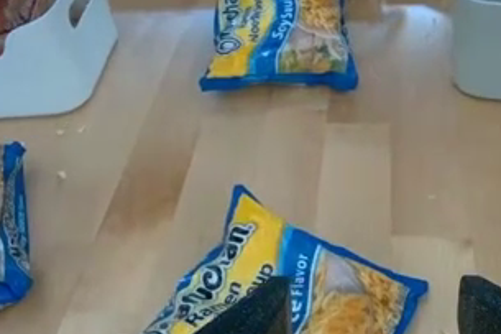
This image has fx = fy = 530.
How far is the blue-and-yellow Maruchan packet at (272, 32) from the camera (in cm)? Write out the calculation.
Real span ≈ 10.5 cm
Edge pixels: (214, 32), (345, 32)
Span in the image = 345 − 214 = 131 px
Distance = focal length × real span / span in the image = 530 × 10.5 / 131 = 42.5 cm
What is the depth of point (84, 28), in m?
0.416
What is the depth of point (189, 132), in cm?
39.7
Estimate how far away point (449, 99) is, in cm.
39.9
